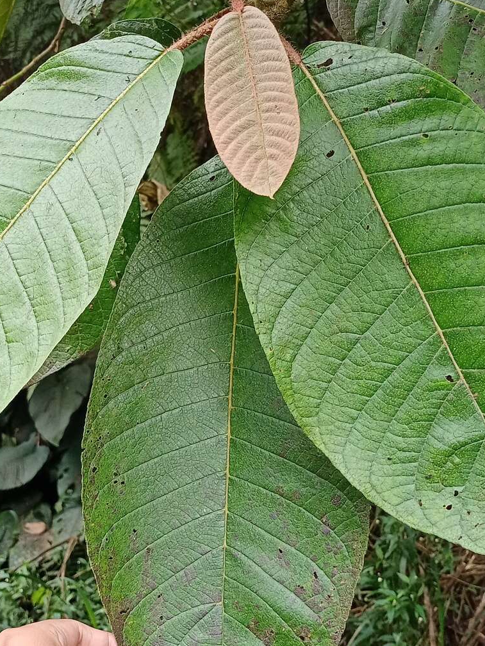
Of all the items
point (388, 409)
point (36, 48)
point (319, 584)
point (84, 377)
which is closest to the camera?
point (388, 409)

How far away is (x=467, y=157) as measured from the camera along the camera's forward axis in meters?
0.43

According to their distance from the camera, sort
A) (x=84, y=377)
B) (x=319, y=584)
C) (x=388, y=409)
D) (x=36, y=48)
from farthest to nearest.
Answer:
(x=84, y=377) > (x=36, y=48) > (x=319, y=584) > (x=388, y=409)

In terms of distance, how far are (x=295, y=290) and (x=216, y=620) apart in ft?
0.70

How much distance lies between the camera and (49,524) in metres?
2.81

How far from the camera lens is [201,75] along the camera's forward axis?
187 cm

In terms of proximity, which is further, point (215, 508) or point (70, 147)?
point (215, 508)

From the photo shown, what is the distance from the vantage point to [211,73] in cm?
44

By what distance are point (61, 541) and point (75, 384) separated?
1.66 ft

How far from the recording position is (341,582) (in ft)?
1.68

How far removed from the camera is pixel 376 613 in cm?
204

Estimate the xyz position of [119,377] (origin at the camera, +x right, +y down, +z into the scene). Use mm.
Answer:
(-80, 34, 525)

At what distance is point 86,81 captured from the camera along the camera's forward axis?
1.52 ft

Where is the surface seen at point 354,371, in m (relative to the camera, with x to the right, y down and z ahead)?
(0.06, 0.02, 0.42)

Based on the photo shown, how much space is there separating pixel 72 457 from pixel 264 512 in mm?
2438

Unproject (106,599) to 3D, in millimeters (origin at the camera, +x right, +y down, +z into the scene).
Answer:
(-87, 174, 534)

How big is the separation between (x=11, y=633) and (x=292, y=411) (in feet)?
1.69

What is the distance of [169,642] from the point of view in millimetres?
509

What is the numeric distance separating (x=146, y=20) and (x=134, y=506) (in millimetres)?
330

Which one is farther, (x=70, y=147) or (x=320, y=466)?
(x=320, y=466)

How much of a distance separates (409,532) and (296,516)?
1.58m

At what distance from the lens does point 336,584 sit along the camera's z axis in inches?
20.2

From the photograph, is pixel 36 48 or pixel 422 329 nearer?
pixel 422 329
